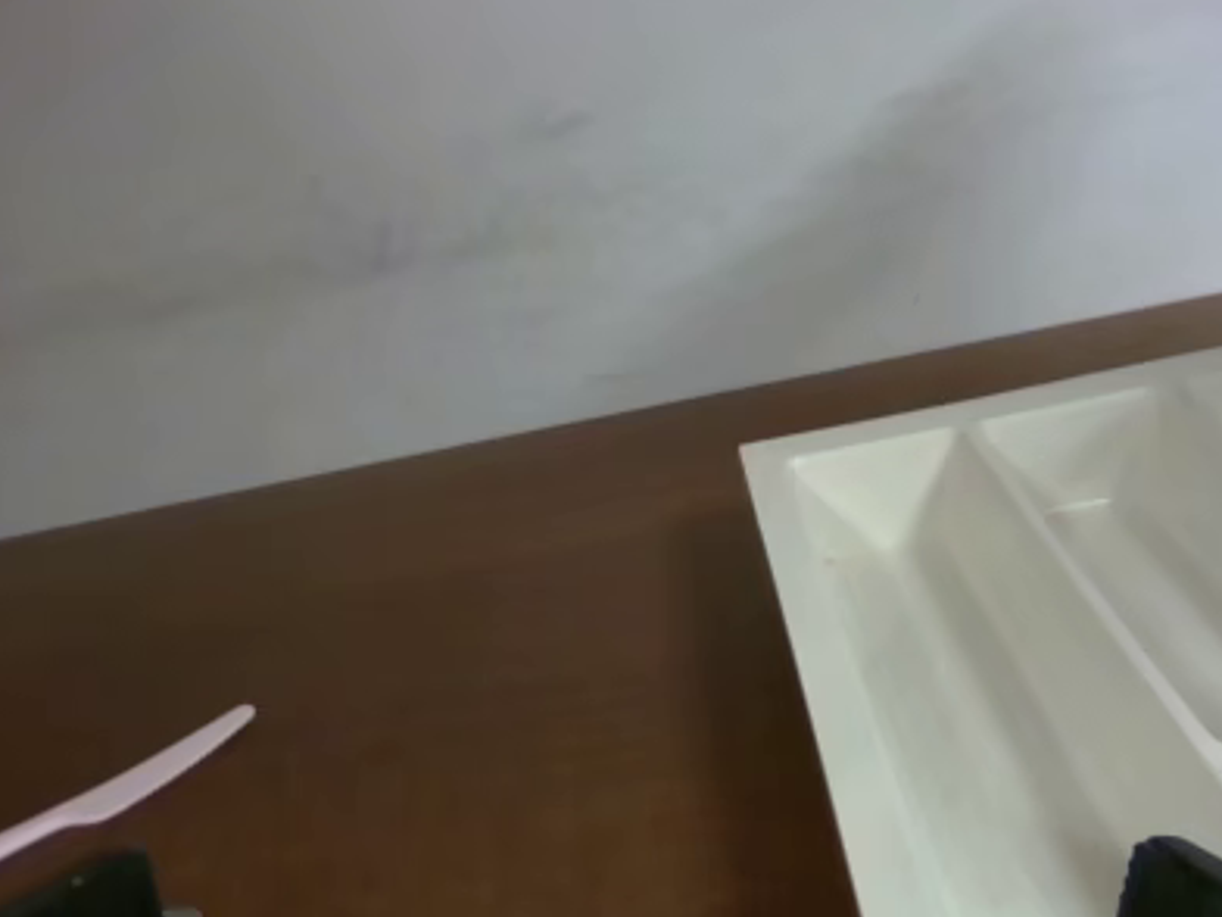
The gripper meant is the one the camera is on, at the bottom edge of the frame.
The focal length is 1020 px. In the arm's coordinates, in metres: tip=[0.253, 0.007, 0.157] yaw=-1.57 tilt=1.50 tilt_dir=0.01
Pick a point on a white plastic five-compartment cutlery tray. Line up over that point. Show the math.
White plastic five-compartment cutlery tray: at (1195, 603)
Spot straight below the gripper: below the image
Error right in the image ≈ 0.169 m
Error up in the image ≈ 0.241 m
Image right, in the arm's axes = (cos(yaw), sin(yaw)) = (cos(-1.57), sin(-1.57)) = (0.001, -1.000)
Image up, in the arm's axes = (-sin(yaw), cos(yaw)) = (1.000, 0.001)
Move = error right × image right + error up × image up = 0.169 × (0.001, -1.000) + 0.241 × (1.000, 0.001) = (0.241, -0.169) m
Goal = tip + move = (0.253, 0.007) + (0.241, -0.169) = (0.494, -0.162) m
Distance to move = √(0.241² + (-0.169)²) = 0.294 m
Lined up to begin with (within 0.02 m)? 0.294 ≥ 0.02, so no
